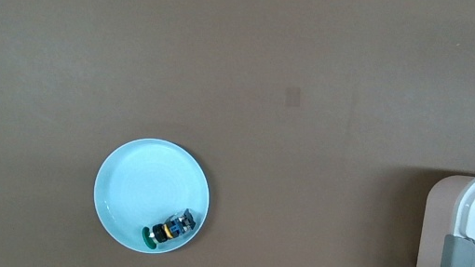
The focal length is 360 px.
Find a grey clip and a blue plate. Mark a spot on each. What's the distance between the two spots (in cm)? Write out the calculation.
Grey clip: at (460, 251), depth ≈ 42.4 cm
Blue plate: at (150, 179), depth ≈ 58.5 cm
Difference in the image plane ≈ 41.5 cm
Depth difference = 58.5 - 42.4 = 16.1 cm
Distance = √(difference in the image plane² + depth difference²) = √(41.5² + 16.1²) = 44.5 cm
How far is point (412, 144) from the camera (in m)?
0.565
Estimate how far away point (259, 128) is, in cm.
57.3
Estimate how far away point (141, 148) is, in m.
0.578
